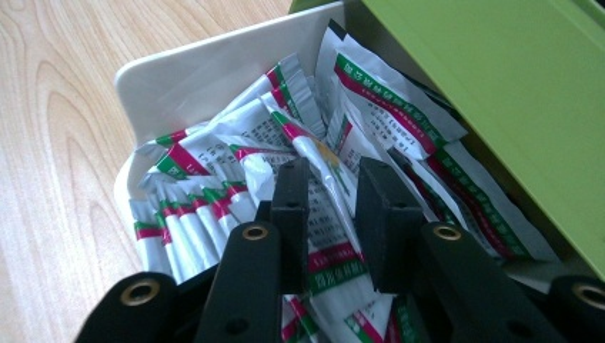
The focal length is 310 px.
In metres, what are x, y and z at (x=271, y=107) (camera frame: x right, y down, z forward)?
(-0.013, -0.027, 0.133)

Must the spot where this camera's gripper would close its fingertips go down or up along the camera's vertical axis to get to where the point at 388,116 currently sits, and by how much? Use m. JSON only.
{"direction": "up", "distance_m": 0.031}

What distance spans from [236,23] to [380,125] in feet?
0.63

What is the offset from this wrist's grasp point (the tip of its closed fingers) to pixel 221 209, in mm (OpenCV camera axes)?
(-39, 8, 4)

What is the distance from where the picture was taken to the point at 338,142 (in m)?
0.14

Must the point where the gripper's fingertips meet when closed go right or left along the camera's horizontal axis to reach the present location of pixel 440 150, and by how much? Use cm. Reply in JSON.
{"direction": "right", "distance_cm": 5.0}

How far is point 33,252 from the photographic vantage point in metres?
0.17

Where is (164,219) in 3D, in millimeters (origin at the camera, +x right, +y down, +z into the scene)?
(-52, 18, 118)

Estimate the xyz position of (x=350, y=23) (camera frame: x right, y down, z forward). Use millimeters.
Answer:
(20, -62, 131)

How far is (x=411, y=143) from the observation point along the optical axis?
139 mm

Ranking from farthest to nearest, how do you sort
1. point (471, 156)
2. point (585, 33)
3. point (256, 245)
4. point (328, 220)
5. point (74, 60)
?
point (74, 60) > point (585, 33) > point (471, 156) > point (328, 220) > point (256, 245)

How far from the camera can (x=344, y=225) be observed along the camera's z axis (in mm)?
96

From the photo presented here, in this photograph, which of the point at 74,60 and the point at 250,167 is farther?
the point at 74,60

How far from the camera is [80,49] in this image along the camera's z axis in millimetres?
227

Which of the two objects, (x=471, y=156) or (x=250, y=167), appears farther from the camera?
(x=471, y=156)

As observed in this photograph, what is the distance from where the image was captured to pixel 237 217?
0.11 metres

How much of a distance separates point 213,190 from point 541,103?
0.13 meters

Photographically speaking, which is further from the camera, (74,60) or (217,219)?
(74,60)

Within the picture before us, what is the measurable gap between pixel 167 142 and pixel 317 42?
7.8cm

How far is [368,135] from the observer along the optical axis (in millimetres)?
129

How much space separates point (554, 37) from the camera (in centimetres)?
13.8

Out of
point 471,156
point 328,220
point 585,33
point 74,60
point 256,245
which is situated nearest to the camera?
point 256,245

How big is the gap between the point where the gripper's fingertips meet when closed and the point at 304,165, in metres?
0.02

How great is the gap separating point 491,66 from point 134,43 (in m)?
0.24

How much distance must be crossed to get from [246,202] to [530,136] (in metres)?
0.10

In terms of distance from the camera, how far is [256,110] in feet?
0.43

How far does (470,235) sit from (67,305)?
7.62 inches
